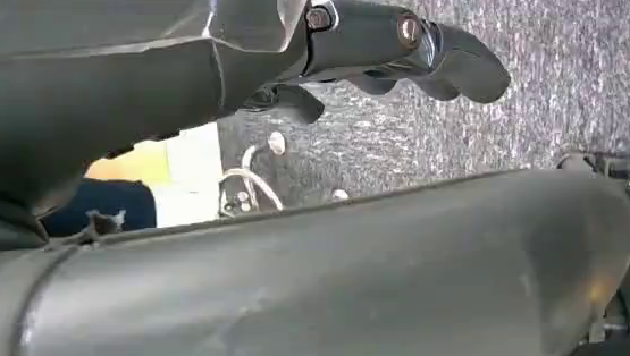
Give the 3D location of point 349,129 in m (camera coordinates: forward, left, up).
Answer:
(0.819, -0.060, 0.079)

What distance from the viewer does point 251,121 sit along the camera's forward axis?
99.6 centimetres

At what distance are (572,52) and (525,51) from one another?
0.191 feet

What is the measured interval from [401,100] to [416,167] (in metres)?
0.102

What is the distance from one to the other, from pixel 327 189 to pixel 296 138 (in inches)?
4.51

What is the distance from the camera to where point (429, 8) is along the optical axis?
656 mm

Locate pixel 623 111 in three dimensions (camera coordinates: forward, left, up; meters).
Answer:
(0.487, -0.331, 0.073)

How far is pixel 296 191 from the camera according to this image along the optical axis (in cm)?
95.7

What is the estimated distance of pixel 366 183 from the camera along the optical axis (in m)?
0.813

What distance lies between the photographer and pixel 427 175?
0.714m

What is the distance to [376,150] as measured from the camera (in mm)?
782

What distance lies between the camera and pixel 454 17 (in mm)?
631

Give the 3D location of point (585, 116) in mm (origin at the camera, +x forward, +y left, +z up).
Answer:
(520, -305, 71)

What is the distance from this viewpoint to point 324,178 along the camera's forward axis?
0.891 m

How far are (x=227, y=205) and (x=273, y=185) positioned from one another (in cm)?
12.9

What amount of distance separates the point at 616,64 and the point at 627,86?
27 millimetres

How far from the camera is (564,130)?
54.1 centimetres
